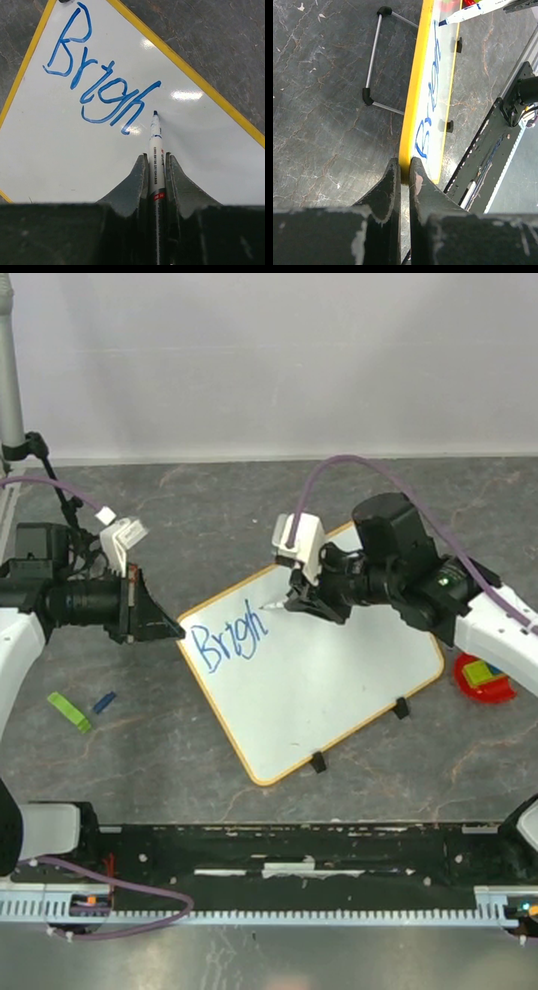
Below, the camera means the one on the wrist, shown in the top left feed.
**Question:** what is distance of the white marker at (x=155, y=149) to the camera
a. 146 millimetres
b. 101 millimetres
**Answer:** a

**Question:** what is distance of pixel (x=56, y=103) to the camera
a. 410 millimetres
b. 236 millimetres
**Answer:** b

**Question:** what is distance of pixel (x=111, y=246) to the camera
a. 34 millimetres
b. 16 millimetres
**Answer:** a

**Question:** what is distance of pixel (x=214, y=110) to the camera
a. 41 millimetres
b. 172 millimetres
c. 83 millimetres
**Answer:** b

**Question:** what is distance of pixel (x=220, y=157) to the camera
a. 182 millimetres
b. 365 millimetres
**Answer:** a

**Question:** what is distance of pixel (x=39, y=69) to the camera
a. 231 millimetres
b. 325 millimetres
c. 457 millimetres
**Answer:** a

